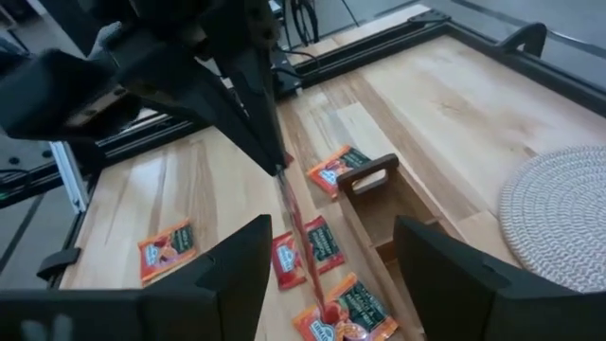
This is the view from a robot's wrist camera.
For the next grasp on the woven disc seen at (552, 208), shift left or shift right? Right, judging by the image.
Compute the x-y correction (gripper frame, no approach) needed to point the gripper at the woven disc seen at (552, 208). To center the woven disc seen at (552, 208) on the tool axis, the gripper moves 0.23 m right and 0.08 m down.
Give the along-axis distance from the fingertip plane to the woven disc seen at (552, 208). The woven disc seen at (552, 208) is 0.17 m ahead.
